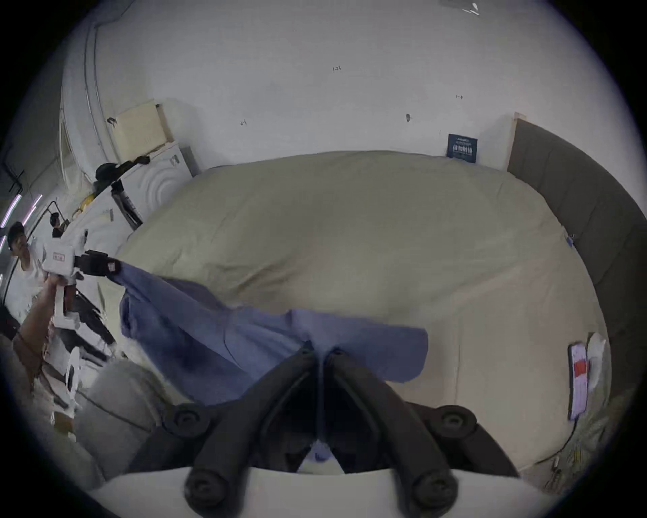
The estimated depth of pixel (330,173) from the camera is 27.0 inches.
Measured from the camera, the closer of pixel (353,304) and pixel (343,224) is pixel (353,304).
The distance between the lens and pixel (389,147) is 34.4 inches.
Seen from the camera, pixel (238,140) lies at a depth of 41.7 inches.
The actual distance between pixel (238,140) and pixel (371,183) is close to 41.3 inches.
